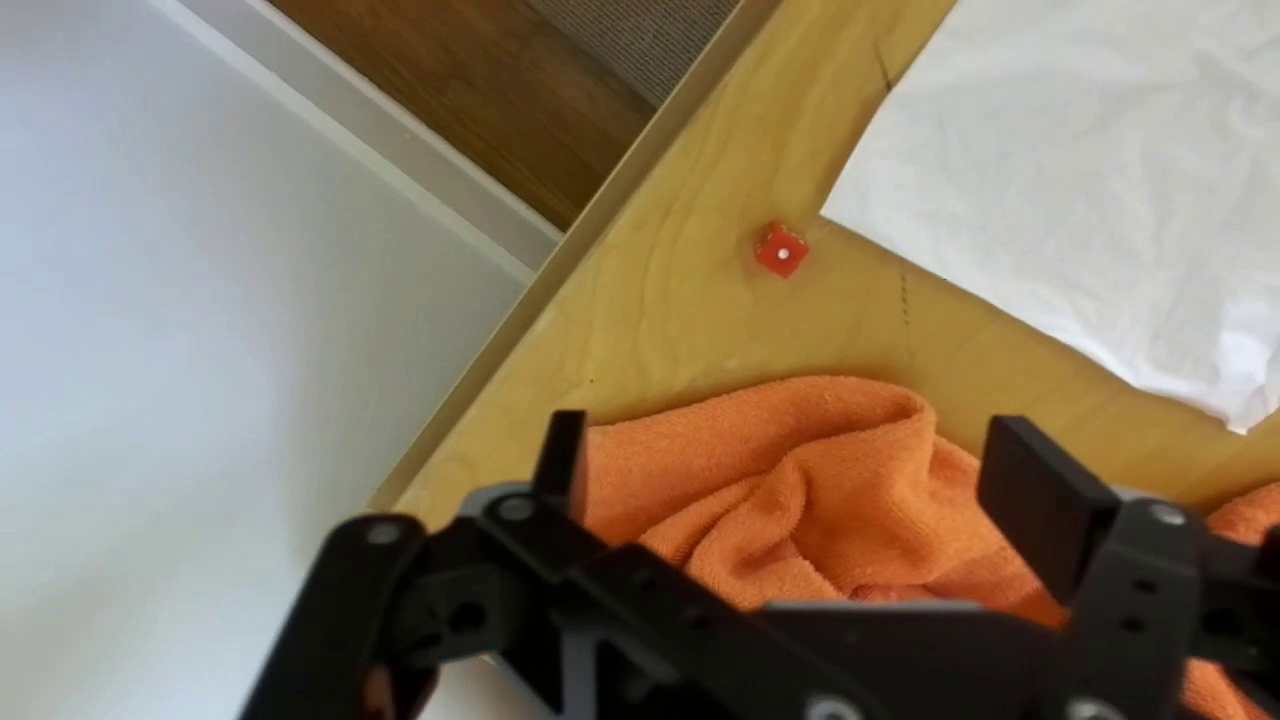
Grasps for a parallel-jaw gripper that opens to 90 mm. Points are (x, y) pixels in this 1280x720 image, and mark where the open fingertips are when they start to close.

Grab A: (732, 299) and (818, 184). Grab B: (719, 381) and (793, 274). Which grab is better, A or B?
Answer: A

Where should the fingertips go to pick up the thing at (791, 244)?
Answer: [[739, 220], [818, 274]]

